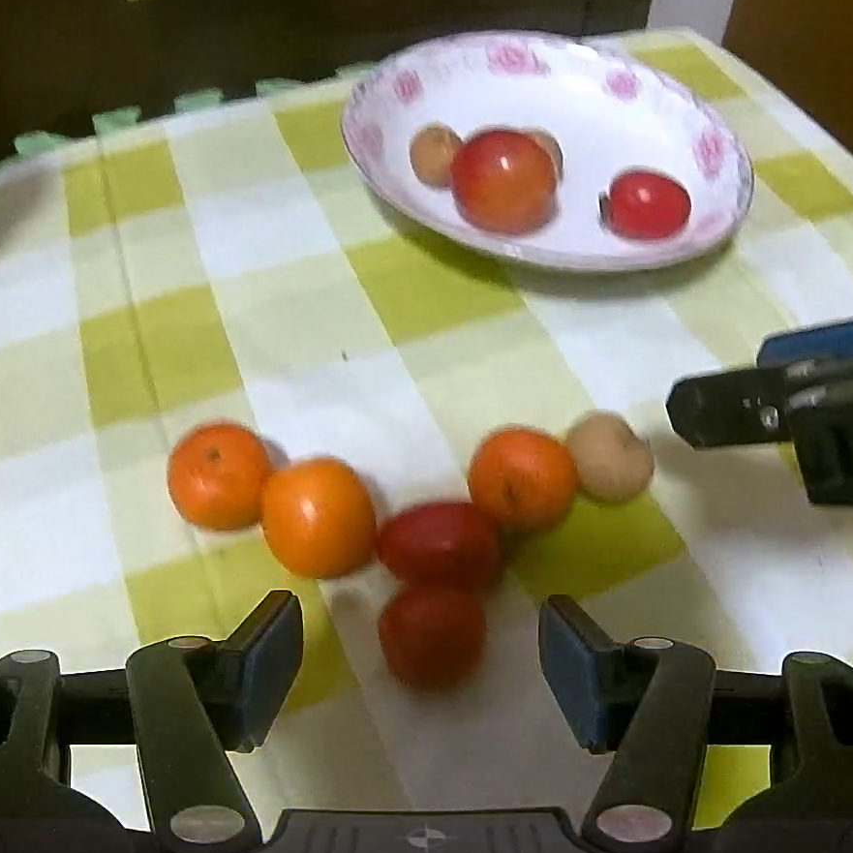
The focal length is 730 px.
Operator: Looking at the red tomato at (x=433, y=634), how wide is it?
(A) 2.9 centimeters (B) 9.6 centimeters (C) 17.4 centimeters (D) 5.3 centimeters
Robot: (A)
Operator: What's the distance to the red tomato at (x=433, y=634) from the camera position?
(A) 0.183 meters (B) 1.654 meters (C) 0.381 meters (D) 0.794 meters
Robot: (A)
